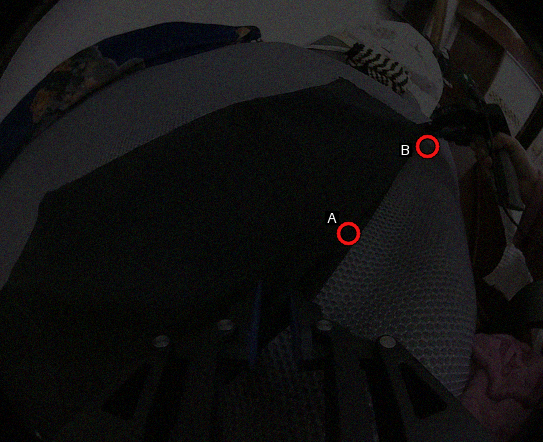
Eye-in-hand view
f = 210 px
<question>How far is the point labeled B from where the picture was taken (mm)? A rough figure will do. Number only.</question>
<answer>244</answer>
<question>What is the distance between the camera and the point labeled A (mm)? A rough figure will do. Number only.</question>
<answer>148</answer>
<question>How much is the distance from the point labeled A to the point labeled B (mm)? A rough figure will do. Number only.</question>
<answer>251</answer>
